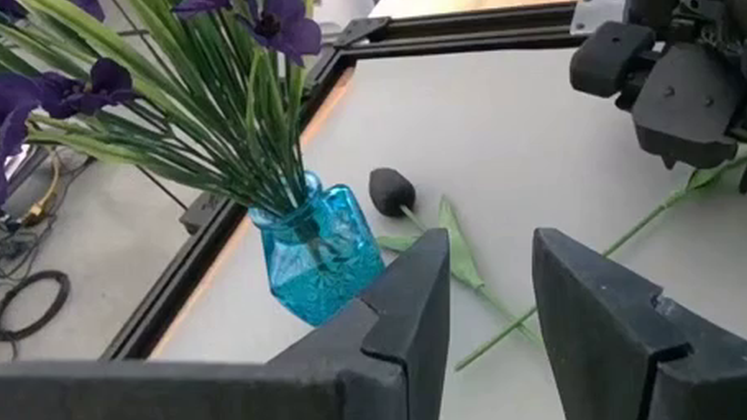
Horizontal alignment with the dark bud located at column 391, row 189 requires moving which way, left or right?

left

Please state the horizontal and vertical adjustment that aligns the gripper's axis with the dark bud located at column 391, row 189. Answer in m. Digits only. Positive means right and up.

[-0.053, -0.110]

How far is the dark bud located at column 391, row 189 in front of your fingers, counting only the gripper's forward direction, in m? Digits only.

0.310

